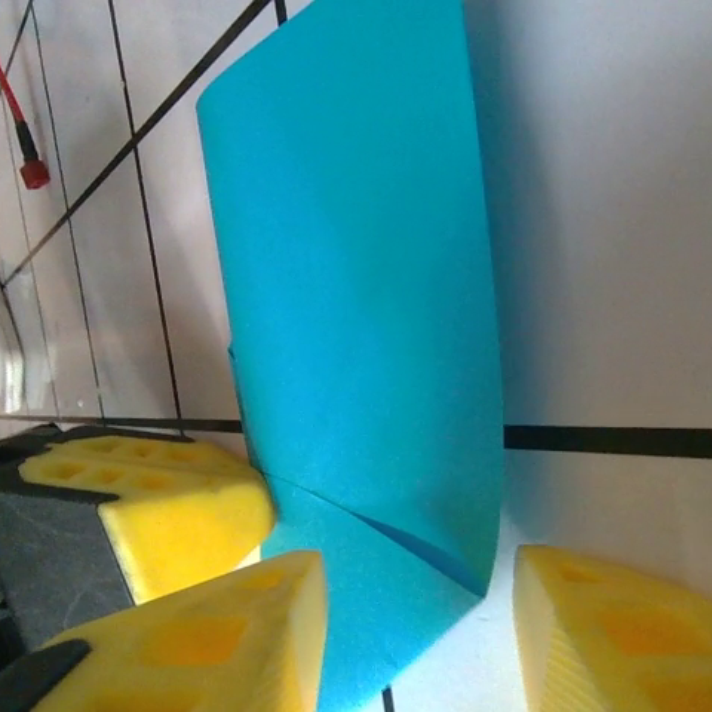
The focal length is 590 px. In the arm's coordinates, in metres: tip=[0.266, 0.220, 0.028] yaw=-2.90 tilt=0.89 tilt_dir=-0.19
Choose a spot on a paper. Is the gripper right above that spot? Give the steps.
Paper: at (340, 129)
Where the gripper would land: (472, 553)
Error right in the image ≈ -0.027 m
Error up in the image ≈ 0.075 m
Image right, in the arm's axes = (cos(yaw), sin(yaw)) = (cos(-2.90), sin(-2.90)) = (-0.971, -0.239)
Image up, in the arm's axes = (-sin(yaw), cos(yaw)) = (0.239, -0.971)
Move = error right × image right + error up × image up = -0.027 × (-0.971, -0.239) + 0.075 × (0.239, -0.971) = (0.044, -0.066) m
Goal = tip + move = (0.266, 0.220) + (0.044, -0.066) = (0.310, 0.154) m
Distance to move = √(0.044² + (-0.066)²) = 0.079 m
Lined up (within 0.02 m)? 0.079 ≥ 0.02, so no
